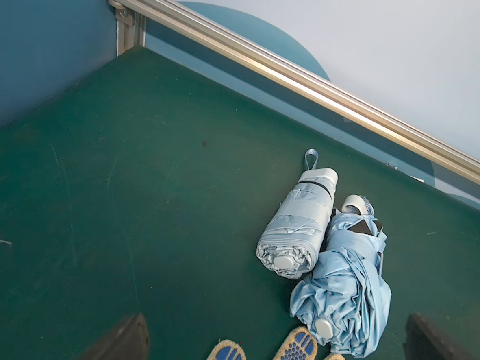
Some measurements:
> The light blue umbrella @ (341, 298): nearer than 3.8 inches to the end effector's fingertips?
no
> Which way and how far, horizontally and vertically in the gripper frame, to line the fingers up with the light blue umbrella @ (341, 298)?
2.3 inches right, 4.7 inches down
